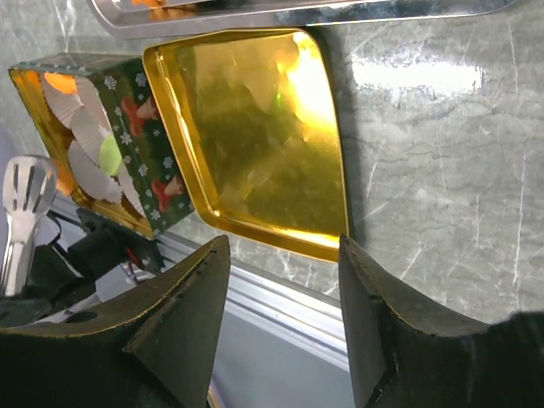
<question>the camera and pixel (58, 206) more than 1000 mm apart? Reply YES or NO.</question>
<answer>NO</answer>
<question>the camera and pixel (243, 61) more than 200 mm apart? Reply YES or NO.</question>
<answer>YES</answer>
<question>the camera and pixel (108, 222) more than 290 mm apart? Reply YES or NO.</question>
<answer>YES</answer>
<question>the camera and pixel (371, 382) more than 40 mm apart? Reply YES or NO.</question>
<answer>YES</answer>
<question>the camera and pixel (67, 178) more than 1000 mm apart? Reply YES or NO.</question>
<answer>NO</answer>
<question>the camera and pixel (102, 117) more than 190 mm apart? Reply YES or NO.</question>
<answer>YES</answer>
